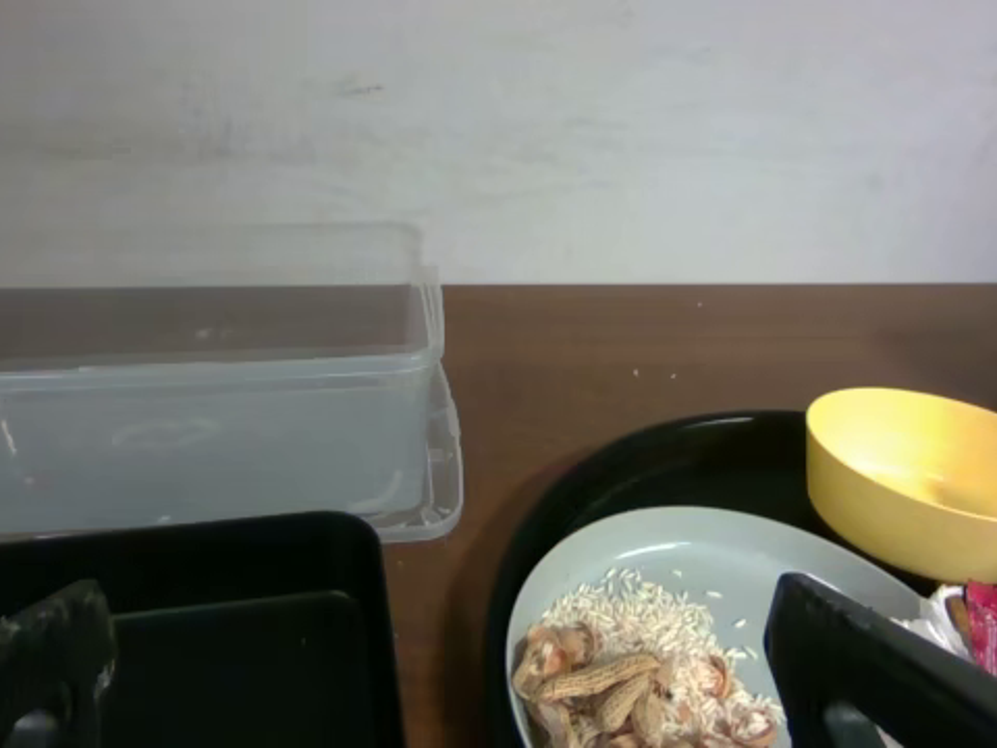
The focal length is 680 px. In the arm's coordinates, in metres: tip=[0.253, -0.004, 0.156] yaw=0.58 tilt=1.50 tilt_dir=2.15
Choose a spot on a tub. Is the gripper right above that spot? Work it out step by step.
Tub: at (111, 395)
Where the gripper would land: below the image
Gap right in the image ~ -0.142 m
Gap up in the image ~ 0.177 m
Image right, in the arm's axes = (cos(yaw), sin(yaw)) = (cos(0.58), sin(0.58)) = (0.836, 0.548)
Image up, in the arm's axes = (-sin(yaw), cos(yaw)) = (-0.548, 0.836)
Move = gap right * image right + gap up * image up = -0.142 * (0.836, 0.548) + 0.177 * (-0.548, 0.836) = (-0.216, 0.070) m
Goal = tip + move = (0.253, -0.004) + (-0.216, 0.070) = (0.037, 0.066) m
Length of the move = sqrt((-0.216)**2 + 0.070**2) = 0.227 m
Lined up (within 0.02 m)? 0.227 >= 0.02, so no
